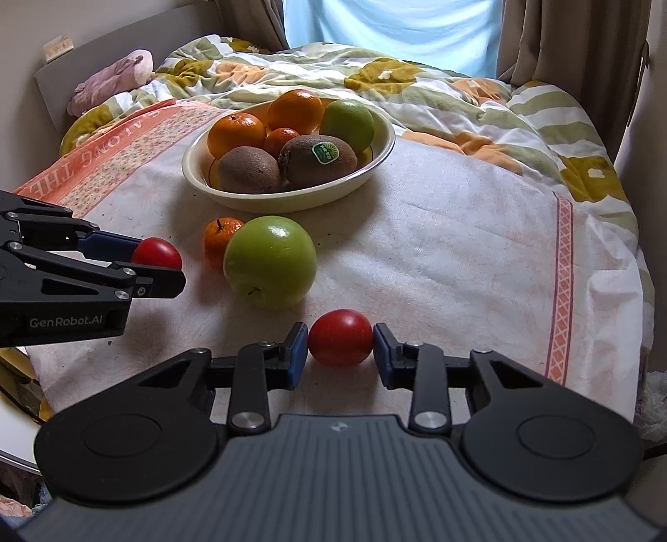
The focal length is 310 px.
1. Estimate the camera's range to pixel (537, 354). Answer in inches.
Approx. 6.2 in.
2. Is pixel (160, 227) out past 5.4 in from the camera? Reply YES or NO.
YES.
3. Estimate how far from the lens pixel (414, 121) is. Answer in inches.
Approx. 28.0 in.
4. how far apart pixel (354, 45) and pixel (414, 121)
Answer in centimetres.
Approx. 97.4 cm.
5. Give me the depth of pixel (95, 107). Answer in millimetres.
Approx. 802 mm.
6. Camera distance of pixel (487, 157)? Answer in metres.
Approx. 0.586 m.
